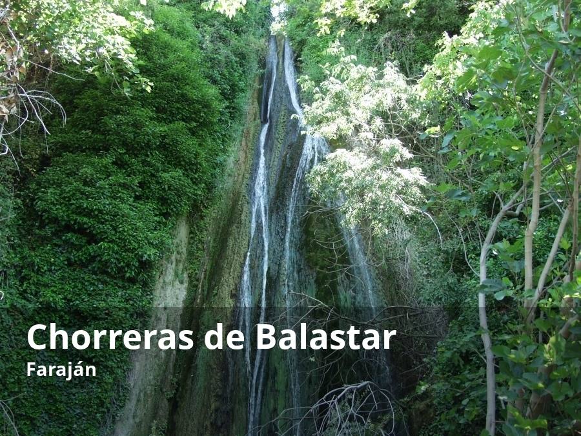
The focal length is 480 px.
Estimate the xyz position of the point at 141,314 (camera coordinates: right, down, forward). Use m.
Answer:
(-2.11, 1.37, 6.78)

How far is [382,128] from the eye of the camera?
755 centimetres

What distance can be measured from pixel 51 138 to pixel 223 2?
152 inches

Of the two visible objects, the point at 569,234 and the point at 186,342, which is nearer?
the point at 569,234

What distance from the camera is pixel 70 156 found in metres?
6.99

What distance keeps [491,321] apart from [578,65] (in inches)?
142

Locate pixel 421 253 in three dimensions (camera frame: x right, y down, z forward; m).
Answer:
(2.02, 0.55, 7.35)

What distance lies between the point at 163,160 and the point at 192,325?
9.16 feet

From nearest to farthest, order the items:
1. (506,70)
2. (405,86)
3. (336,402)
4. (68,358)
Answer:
(506,70)
(336,402)
(68,358)
(405,86)

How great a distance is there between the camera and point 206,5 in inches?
200

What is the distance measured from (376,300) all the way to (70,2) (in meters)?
6.05

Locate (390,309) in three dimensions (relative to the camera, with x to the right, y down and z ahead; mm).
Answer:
(1584, 1446, 7582)

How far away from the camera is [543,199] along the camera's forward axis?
3613 mm

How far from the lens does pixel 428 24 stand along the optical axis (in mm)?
10797

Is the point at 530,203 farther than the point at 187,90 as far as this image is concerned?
No

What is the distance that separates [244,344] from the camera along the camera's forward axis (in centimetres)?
797

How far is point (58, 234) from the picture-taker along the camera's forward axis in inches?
254

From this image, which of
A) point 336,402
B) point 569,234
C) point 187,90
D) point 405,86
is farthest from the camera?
point 187,90

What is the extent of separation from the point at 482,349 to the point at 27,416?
5.15 m

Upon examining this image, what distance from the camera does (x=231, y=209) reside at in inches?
369

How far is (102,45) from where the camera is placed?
20.3 feet

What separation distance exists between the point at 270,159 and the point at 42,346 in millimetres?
5900

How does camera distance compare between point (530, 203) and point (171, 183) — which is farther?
point (171, 183)
